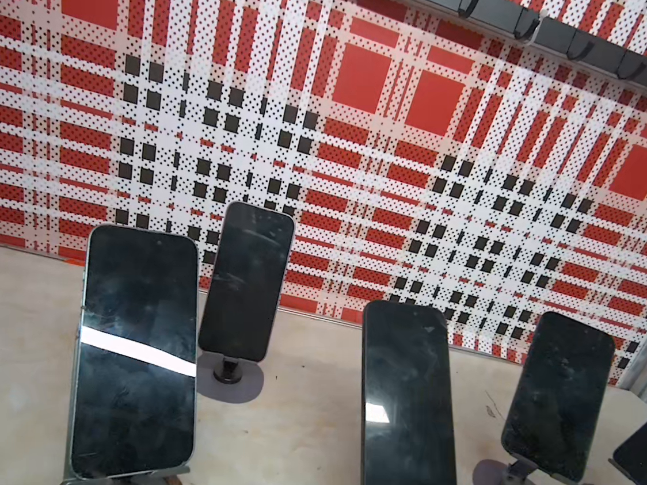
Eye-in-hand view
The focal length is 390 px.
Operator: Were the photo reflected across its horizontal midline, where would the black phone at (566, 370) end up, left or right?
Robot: right
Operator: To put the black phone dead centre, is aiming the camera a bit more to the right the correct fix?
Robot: yes
